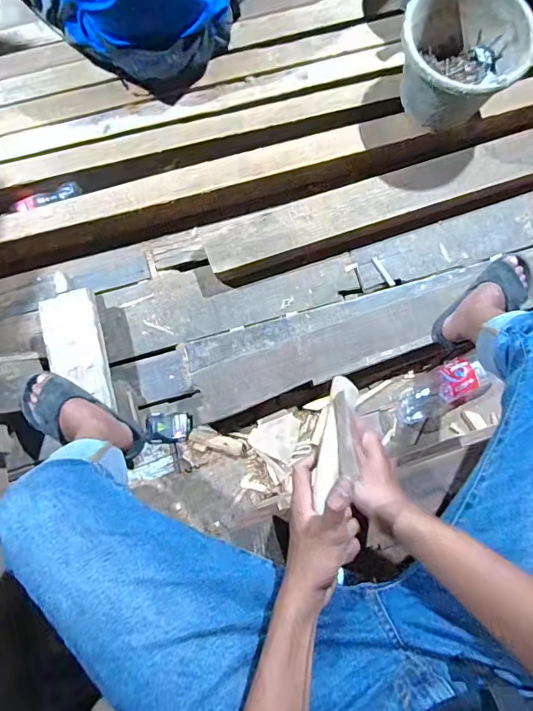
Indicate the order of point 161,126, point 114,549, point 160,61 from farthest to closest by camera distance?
point 161,126 → point 160,61 → point 114,549

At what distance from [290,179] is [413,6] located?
17.16 inches

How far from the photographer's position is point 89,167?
113.6 centimetres

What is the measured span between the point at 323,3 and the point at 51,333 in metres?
1.031

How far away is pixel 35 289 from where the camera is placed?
1204mm

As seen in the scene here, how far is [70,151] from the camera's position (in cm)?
113.3

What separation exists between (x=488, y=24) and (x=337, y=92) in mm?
358

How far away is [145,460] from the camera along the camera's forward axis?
1.083 meters

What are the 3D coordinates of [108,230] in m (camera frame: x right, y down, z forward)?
(-0.378, -0.303, 1.137)

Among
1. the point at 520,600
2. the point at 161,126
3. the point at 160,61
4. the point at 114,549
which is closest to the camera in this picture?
the point at 520,600

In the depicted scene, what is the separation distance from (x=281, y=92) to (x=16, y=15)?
2.534 ft

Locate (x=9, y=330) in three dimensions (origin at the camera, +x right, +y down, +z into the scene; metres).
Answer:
(-0.610, -0.060, 1.141)

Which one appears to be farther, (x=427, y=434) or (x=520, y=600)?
(x=427, y=434)

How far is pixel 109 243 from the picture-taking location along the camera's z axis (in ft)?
3.811

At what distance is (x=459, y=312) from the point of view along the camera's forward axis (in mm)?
929

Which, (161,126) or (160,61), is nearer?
(160,61)

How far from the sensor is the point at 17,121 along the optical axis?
1.116 m

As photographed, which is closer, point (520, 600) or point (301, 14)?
point (520, 600)

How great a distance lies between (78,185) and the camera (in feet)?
3.698

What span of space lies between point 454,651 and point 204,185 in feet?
3.350

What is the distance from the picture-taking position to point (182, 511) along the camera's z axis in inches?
41.74

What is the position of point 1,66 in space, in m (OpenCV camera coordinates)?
(-0.649, -0.710, 1.160)

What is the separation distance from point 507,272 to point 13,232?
3.667 feet
